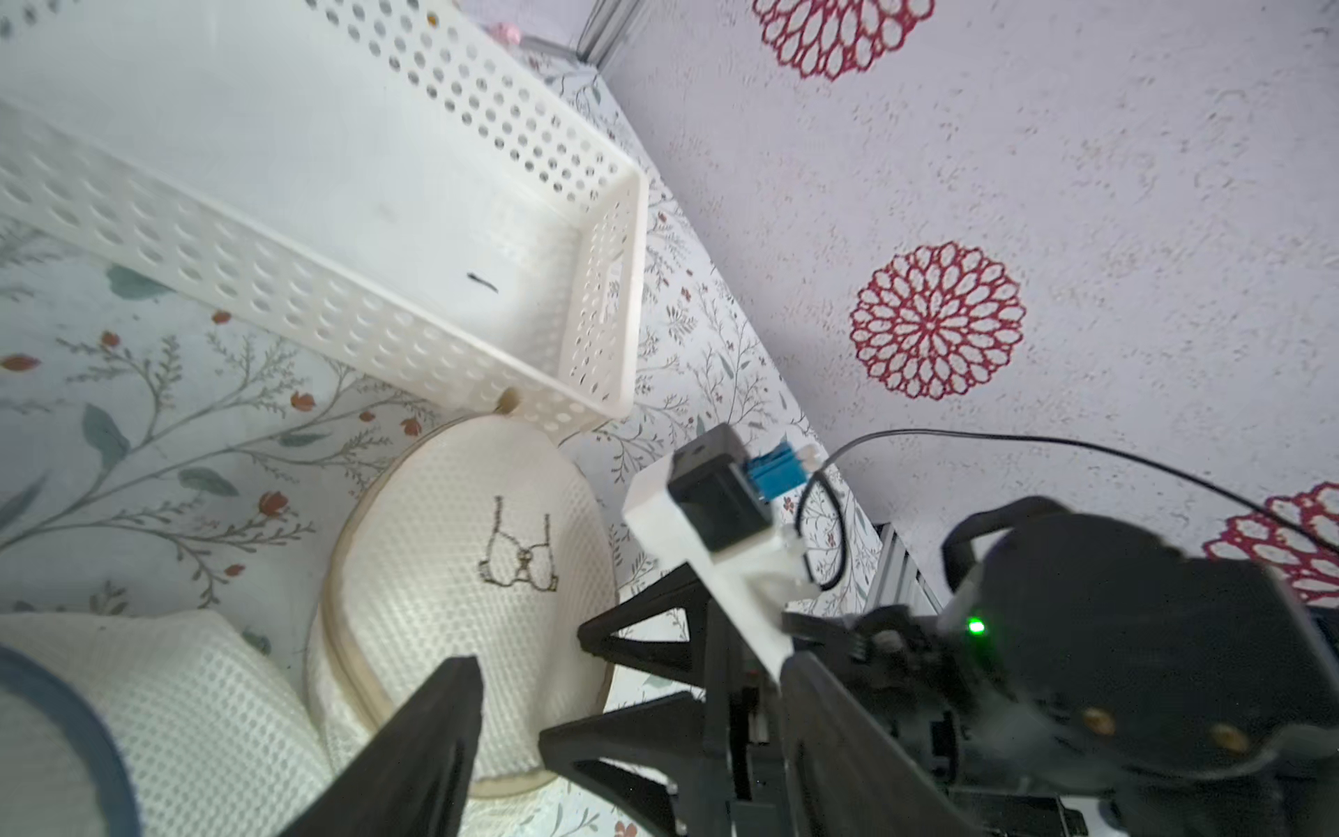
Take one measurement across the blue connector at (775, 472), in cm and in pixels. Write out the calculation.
Actual size ≈ 1.9 cm
Edge pixels: (753, 485), (798, 459)
Size in the image = √((798 − 753)² + (485 − 459)²) = 52 px
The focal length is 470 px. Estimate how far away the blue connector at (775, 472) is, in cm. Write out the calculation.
Depth = focal length × actual size ÷ size in the image = 470 × 1.9 ÷ 52 = 17.2 cm
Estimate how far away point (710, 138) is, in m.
0.611
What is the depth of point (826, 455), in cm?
59.6
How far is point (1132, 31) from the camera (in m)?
0.387
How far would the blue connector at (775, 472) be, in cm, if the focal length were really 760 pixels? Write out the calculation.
Depth = focal length × actual size ÷ size in the image = 760 × 1.9 ÷ 52 = 27.8 cm
